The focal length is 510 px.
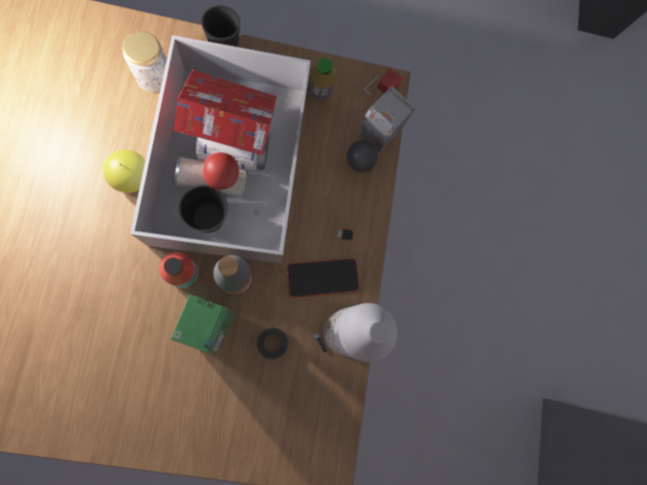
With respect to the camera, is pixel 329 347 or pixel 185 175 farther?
pixel 329 347

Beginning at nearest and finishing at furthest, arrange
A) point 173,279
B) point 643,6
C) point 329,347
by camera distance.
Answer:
point 173,279 < point 329,347 < point 643,6

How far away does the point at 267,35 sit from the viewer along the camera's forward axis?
2035 mm

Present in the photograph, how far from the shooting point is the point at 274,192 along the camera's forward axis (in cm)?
103.0

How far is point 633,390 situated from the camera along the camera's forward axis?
76.97 inches

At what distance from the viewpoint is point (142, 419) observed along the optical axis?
93.5 cm

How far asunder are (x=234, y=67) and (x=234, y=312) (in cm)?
48.8

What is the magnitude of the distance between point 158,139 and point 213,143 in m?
0.10

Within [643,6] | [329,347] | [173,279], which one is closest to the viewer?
[173,279]

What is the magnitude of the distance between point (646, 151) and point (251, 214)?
1946 millimetres

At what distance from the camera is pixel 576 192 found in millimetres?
2073

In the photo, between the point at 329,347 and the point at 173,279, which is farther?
the point at 329,347

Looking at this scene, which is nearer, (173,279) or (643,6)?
(173,279)

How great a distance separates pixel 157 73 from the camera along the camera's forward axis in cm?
97.2

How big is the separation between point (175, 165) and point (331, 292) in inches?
15.06

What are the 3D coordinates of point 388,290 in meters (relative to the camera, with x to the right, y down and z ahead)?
(0.245, 0.181, 1.913)

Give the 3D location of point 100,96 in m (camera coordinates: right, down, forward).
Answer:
(-0.451, -0.296, 1.027)

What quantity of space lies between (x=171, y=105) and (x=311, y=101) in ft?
0.94

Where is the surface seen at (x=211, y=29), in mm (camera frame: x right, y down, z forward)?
(-226, -430, 1013)

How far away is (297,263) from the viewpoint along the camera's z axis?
100.6 cm

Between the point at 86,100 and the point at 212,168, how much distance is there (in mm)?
348

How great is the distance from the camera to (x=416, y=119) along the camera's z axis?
6.716 ft

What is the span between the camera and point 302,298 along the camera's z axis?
100.4cm
